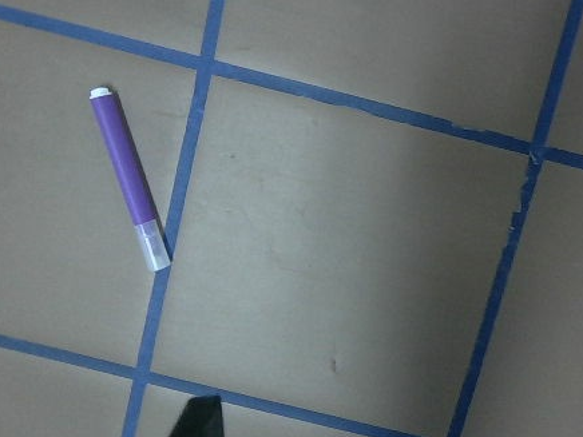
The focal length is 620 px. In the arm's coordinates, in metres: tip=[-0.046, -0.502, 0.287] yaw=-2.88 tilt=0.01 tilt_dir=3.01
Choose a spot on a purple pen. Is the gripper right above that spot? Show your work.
Purple pen: pixel (106, 104)
Spot straight below the gripper: (376, 216)
Gap right in the picture ≈ -0.185 m
Gap up in the picture ≈ 0.085 m
Picture right, in the arm's axes = (cos(yaw), sin(yaw)) = (cos(-2.88), sin(-2.88)) = (-0.966, -0.259)
Picture up, in the arm's axes = (-sin(yaw), cos(yaw)) = (0.259, -0.966)
Move = gap right × picture right + gap up × picture up = -0.185 × (-0.966, -0.259) + 0.085 × (0.259, -0.966) = (0.201, -0.034) m
New position = tip + move = (-0.046, -0.502) + (0.201, -0.034) = (0.155, -0.536) m
Distance to move = √(0.201² + (-0.034)²) = 0.204 m
Lined up (within 0.02 m)? 0.204 ≥ 0.02, so no
